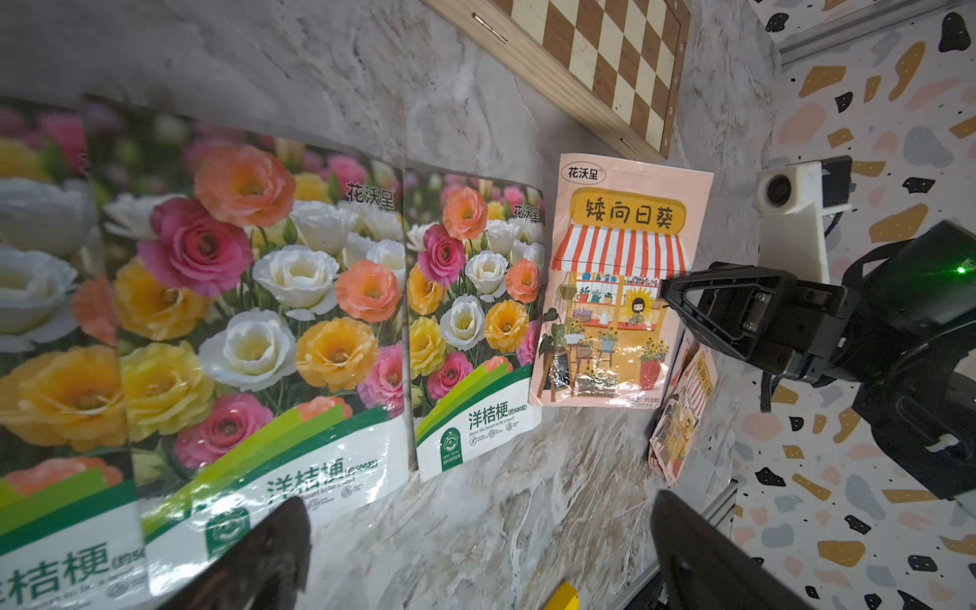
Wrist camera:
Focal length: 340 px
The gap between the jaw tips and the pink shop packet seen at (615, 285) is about 7.9 in.
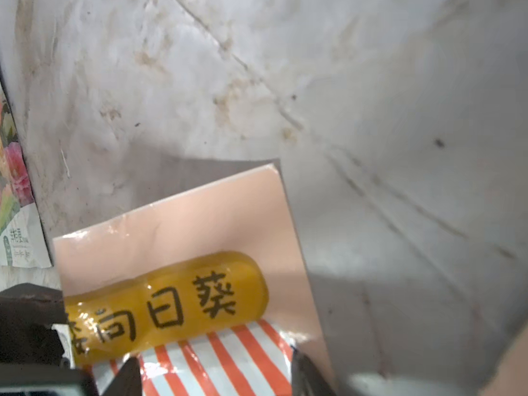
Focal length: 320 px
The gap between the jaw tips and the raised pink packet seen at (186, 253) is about 1.4 in.
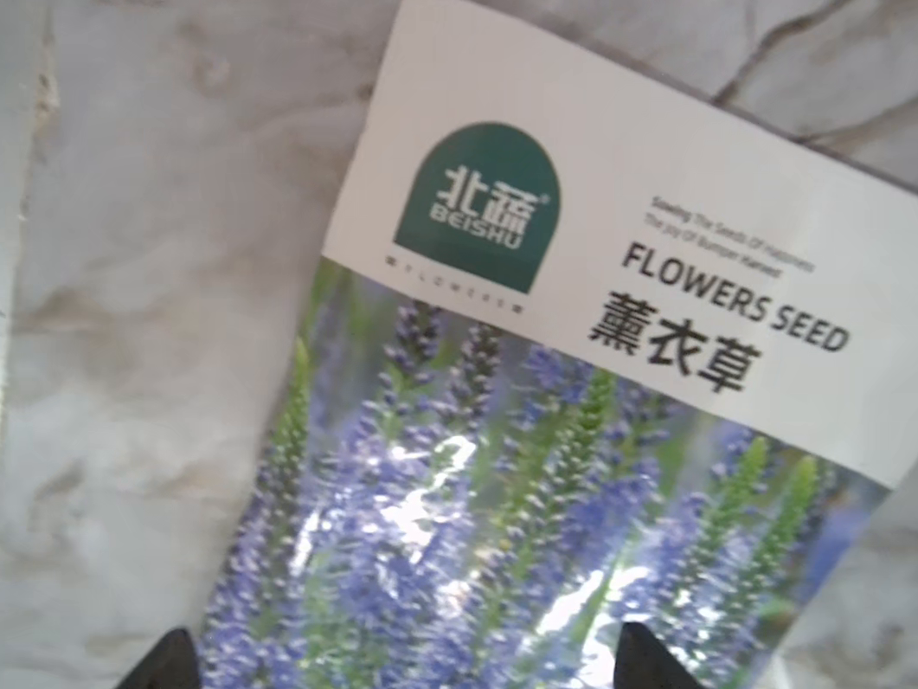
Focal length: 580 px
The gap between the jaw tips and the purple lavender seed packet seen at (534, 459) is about 1.5 in.
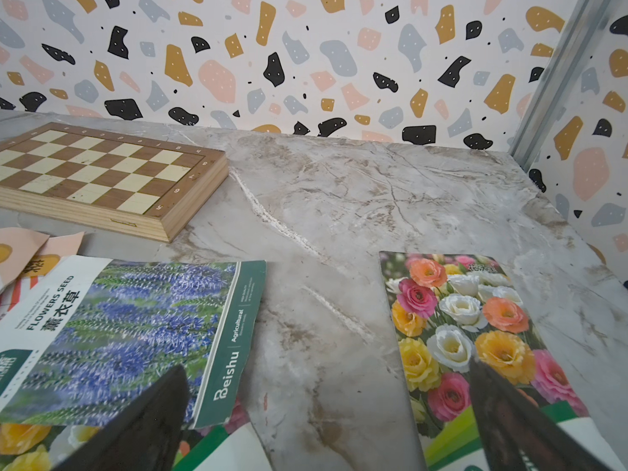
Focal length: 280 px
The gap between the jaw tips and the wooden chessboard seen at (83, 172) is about 13.0 in.
